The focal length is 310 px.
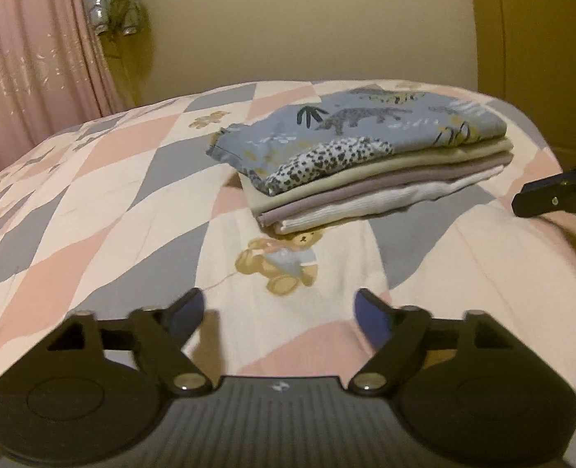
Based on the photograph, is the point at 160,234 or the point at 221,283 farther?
the point at 160,234

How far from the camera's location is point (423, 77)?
1202 millimetres

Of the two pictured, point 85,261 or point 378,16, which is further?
point 378,16

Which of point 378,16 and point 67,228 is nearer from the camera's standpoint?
point 67,228

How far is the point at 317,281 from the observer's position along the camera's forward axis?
174 mm

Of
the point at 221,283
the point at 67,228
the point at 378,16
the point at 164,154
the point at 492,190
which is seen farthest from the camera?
the point at 378,16

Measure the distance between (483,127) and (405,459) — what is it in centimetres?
28.1

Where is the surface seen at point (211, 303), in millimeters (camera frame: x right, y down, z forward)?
(-43, 40, 167)

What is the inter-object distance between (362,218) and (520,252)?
0.115m

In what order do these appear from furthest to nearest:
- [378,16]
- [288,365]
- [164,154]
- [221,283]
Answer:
[378,16] → [164,154] → [221,283] → [288,365]

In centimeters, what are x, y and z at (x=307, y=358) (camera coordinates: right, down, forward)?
(0.9, 5.8, 13.5)

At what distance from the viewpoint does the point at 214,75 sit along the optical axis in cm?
159.1

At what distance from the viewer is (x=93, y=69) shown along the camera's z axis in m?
1.345

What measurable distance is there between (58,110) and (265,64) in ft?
4.174

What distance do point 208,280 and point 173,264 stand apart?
0.041m

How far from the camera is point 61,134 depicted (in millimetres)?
933

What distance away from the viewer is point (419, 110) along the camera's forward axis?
0.860ft

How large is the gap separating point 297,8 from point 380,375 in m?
1.601

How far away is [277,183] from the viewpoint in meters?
0.206

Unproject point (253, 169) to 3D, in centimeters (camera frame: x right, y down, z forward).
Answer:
(-2.7, -4.9, 23.0)

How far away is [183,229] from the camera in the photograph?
0.809 ft

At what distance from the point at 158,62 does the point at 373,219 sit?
201.8 centimetres

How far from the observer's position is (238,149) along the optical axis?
249mm
